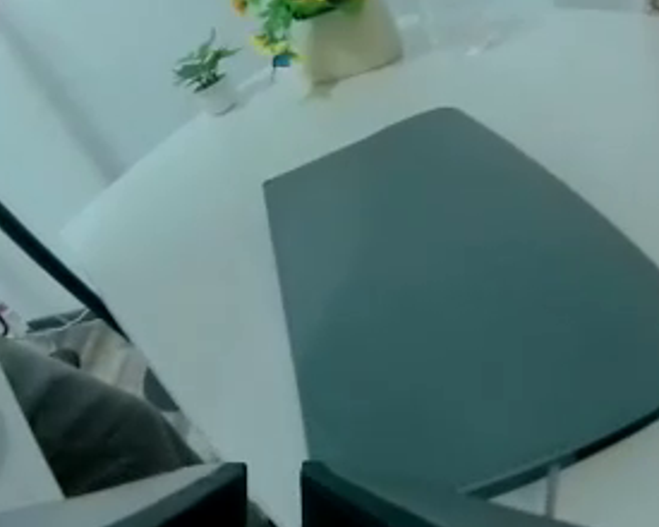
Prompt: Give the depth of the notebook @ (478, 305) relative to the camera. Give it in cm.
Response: roughly 15.8 cm

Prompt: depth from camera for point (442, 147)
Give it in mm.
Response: roughly 249 mm

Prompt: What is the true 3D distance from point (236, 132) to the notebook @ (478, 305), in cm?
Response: roughly 35.4 cm

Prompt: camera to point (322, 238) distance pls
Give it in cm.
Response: roughly 22.5 cm

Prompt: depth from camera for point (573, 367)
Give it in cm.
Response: roughly 12.5 cm

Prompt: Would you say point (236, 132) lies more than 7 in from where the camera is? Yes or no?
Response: yes

